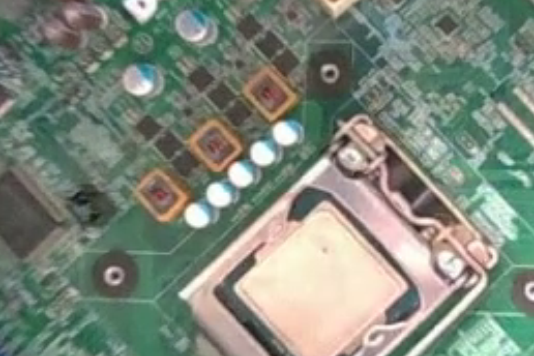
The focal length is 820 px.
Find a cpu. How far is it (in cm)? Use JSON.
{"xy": [317, 286], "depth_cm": 20.2}
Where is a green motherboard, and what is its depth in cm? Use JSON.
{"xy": [87, 251], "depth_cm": 21.0}
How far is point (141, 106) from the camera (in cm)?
21.1
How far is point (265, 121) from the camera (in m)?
0.21
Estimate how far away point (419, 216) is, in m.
0.20
